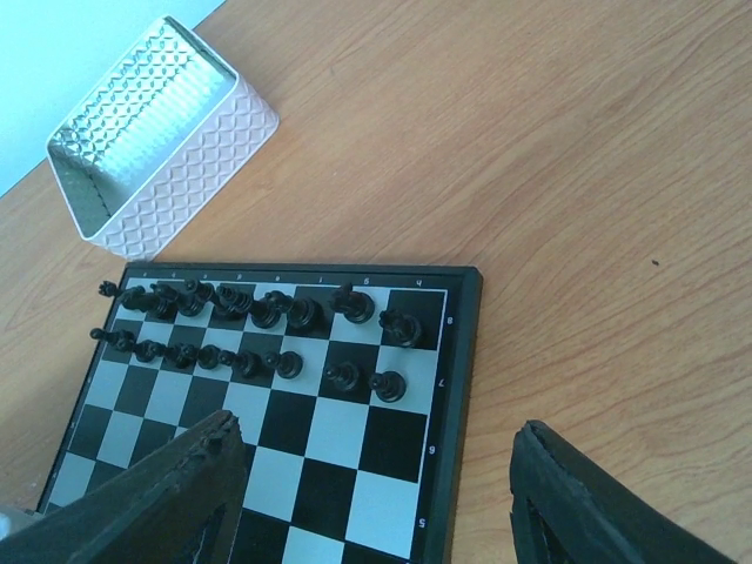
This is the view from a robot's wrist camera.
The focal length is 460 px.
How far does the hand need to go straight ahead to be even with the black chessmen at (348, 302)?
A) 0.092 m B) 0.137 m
B) 0.137 m
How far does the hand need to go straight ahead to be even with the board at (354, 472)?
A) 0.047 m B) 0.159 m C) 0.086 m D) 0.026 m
C) 0.086 m
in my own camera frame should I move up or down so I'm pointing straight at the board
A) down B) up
A) down
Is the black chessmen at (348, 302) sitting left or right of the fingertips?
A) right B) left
B) left
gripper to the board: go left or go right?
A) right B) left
B) left
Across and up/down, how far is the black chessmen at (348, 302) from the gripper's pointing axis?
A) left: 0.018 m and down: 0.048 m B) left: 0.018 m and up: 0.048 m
A) left: 0.018 m and down: 0.048 m
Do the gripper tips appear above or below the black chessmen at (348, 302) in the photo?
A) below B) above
A) below
